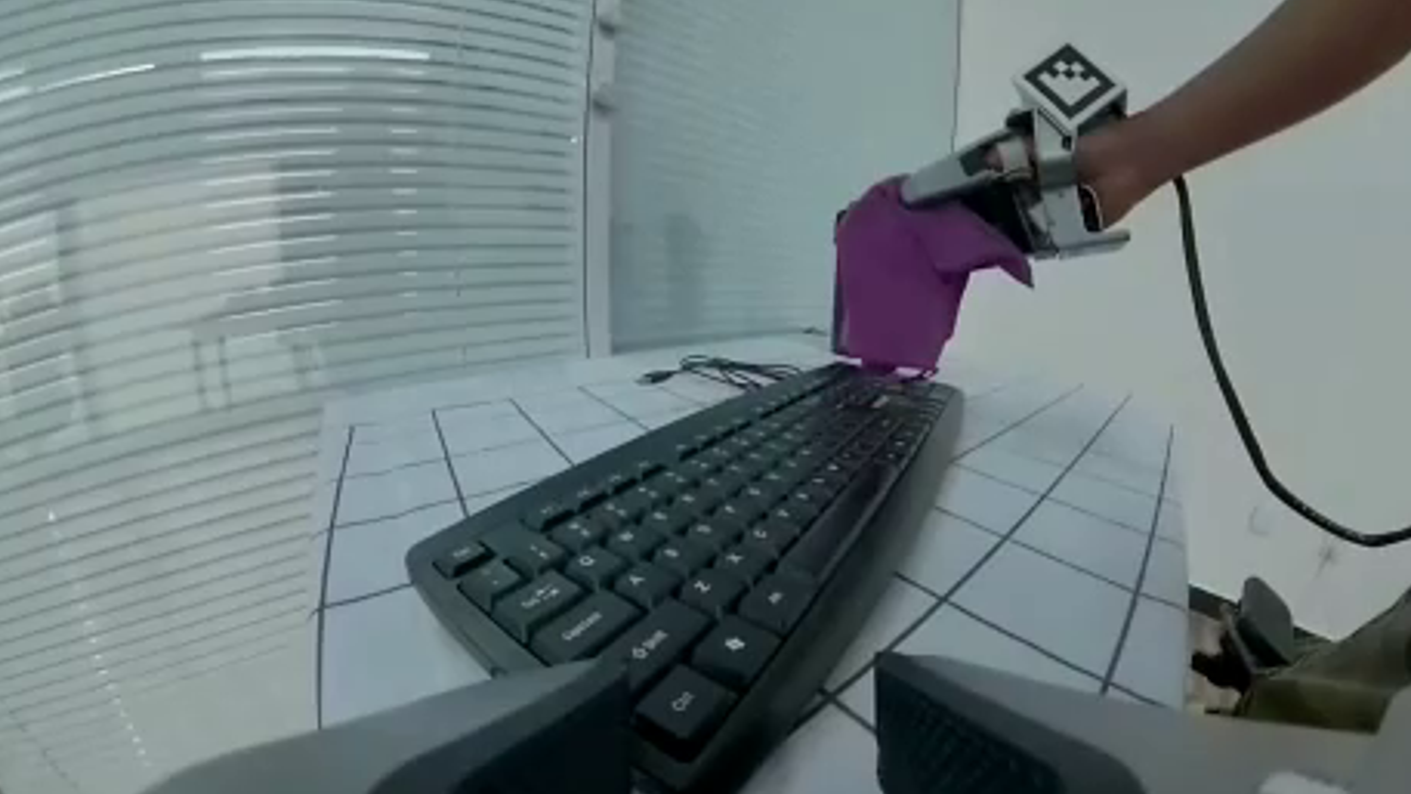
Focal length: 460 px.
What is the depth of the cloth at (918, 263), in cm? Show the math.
Real size ≈ 15.4 cm
Endpoints: (841, 328), (973, 217)
Apparent size = √((973 - 841)² + (328 - 217)²) = 172 px
Distance = focal length × real size / apparent size = 460 × 15.4 / 172 = 41.2 cm
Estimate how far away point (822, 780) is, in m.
0.104
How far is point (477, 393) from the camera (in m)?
0.414
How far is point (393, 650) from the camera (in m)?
0.127
